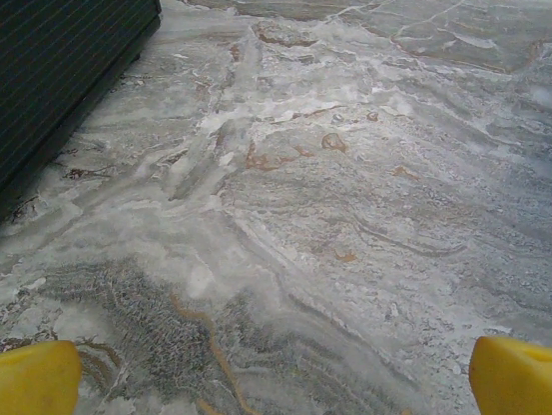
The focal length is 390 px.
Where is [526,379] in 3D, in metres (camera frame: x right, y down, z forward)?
(0.048, 0.033, 0.074)

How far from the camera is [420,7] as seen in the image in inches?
12.73

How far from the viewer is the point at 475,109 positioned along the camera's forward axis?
24.2 cm

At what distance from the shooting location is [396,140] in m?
0.225

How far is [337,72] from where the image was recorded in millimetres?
267

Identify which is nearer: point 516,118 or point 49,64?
point 49,64

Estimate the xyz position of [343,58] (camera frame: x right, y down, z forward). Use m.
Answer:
(0.048, -0.105, 0.278)

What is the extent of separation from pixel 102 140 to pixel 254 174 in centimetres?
9.5

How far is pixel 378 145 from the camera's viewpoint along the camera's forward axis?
223 millimetres

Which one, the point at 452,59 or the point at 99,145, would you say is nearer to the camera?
the point at 99,145

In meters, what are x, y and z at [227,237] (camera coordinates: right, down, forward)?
(-0.023, 0.014, 0.185)

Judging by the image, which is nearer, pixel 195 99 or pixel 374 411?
pixel 374 411

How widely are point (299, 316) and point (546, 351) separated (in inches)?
3.66

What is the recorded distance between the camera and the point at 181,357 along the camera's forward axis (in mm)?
150

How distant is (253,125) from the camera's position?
235mm

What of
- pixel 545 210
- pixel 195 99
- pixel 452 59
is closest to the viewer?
pixel 545 210

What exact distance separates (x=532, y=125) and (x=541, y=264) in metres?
0.098

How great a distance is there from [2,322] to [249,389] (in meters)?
0.108

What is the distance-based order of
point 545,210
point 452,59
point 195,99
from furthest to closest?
point 452,59, point 195,99, point 545,210

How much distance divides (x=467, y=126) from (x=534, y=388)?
19.0 cm

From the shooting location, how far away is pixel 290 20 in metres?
0.313

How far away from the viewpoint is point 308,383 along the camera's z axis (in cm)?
14.4

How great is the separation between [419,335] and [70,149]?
207 millimetres
